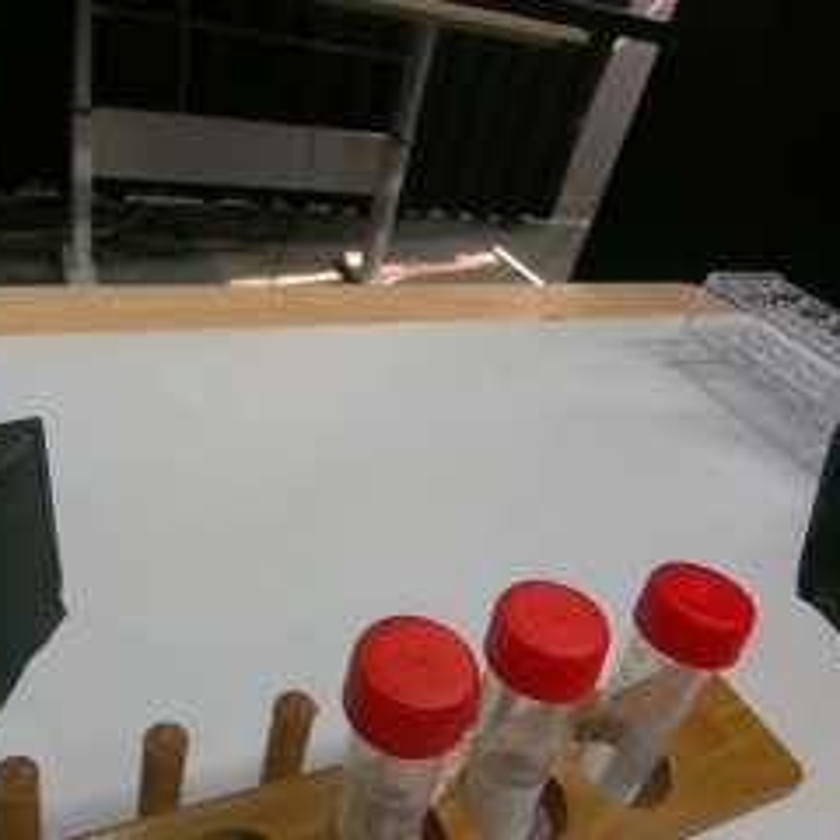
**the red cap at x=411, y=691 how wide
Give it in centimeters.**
Probably around 2.0 centimeters.

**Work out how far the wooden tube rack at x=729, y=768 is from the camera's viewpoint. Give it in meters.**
Estimated at 0.174 meters.

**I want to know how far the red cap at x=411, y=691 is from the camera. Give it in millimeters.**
114 millimeters, roughly.

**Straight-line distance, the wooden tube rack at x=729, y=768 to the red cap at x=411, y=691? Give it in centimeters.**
Estimated: 10.6 centimeters.

